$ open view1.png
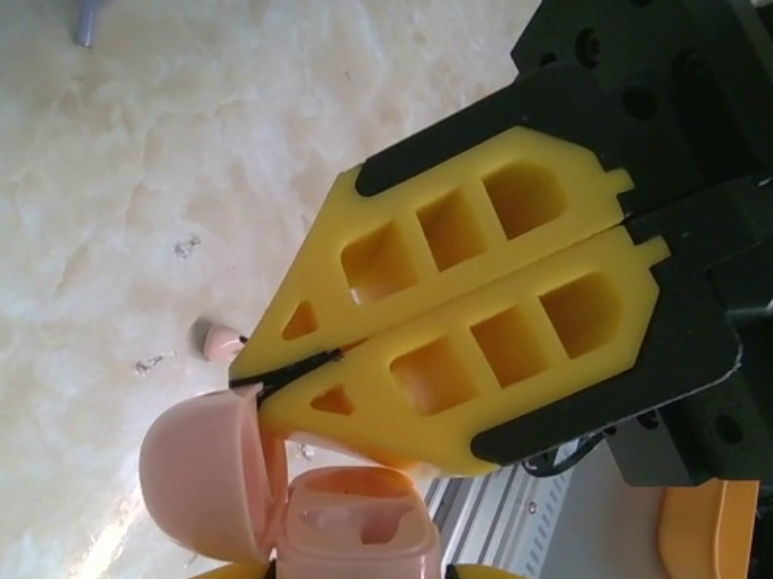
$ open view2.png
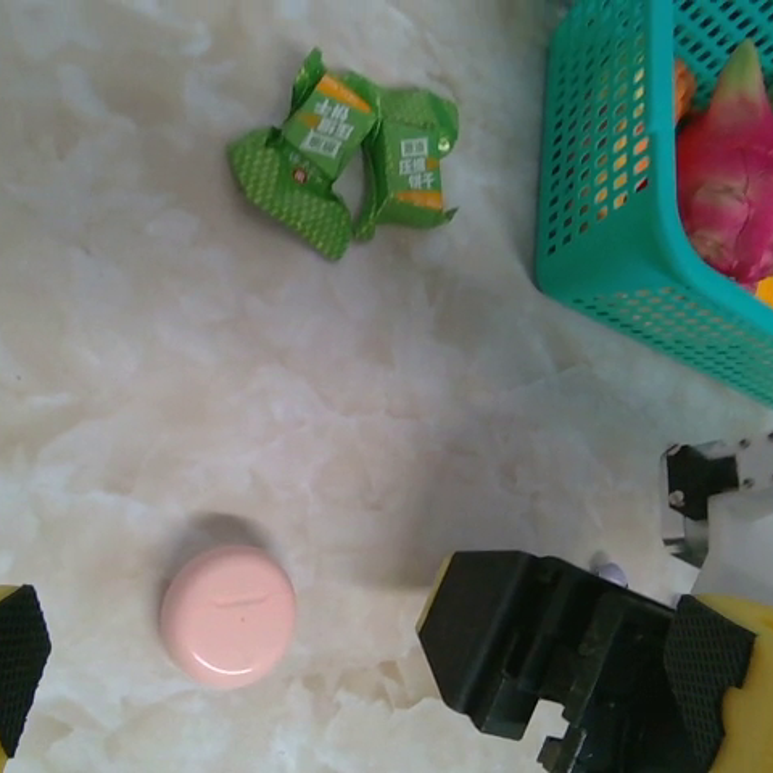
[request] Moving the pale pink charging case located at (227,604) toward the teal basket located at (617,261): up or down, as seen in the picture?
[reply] Up
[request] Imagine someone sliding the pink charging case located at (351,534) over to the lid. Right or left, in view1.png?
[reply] Left
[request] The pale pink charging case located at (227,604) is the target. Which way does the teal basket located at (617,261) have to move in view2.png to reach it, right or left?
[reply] Left
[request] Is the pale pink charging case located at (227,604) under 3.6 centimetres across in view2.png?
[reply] No
